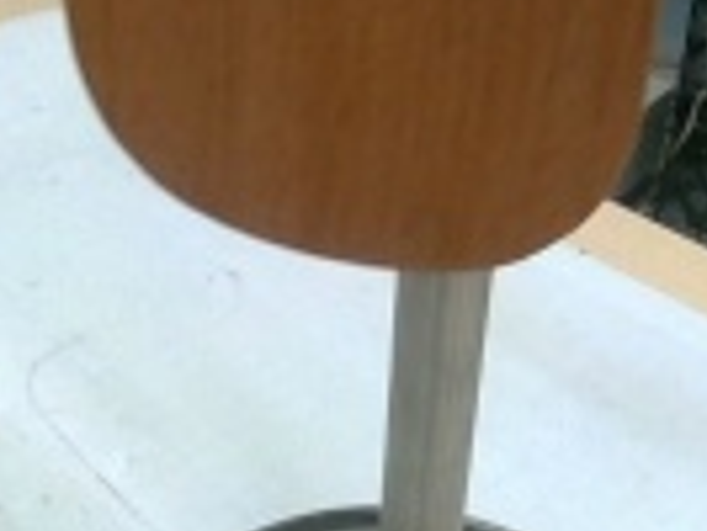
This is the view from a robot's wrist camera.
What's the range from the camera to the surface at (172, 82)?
149 mm
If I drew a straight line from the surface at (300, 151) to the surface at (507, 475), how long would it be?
247 mm
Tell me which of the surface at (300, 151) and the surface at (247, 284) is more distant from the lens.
The surface at (247, 284)
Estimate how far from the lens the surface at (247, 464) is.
373 mm
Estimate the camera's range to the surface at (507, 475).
375 mm
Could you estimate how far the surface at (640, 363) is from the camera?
430 mm
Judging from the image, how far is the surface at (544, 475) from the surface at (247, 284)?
148 mm
